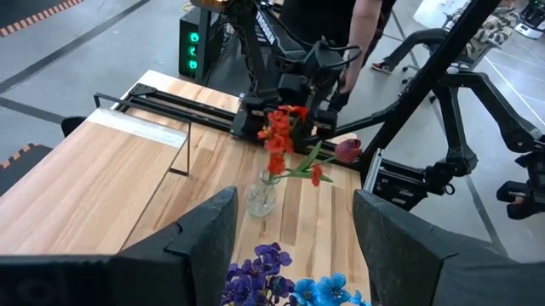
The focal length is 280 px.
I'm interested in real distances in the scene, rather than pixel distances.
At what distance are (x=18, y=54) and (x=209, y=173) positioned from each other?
7.369 feet

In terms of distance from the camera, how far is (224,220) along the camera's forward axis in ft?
0.278

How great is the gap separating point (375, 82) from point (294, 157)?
275.3 centimetres

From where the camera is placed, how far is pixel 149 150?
0.536 m

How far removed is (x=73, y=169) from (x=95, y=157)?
0.040m

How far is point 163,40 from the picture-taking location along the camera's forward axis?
261.5cm

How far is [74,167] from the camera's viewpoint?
47.0cm

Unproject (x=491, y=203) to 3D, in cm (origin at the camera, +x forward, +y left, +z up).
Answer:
(230.6, -184.0, -41.0)

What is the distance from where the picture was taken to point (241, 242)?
0.613 meters

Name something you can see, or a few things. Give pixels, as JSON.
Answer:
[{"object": "person", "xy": [366, 25]}, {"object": "ribbed glass vase", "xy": [261, 197]}, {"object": "dark red bloom", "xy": [347, 151]}]

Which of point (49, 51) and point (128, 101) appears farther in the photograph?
point (49, 51)

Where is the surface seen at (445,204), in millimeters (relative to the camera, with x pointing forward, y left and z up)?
(2142, -1344, -387)

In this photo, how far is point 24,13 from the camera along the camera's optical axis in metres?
2.314

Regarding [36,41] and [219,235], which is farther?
[36,41]

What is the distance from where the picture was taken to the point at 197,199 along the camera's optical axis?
0.658 meters

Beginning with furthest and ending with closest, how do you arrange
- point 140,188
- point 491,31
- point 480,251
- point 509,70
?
point 509,70
point 491,31
point 140,188
point 480,251

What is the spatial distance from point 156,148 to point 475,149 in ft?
10.713

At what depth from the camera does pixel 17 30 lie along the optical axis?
2155mm
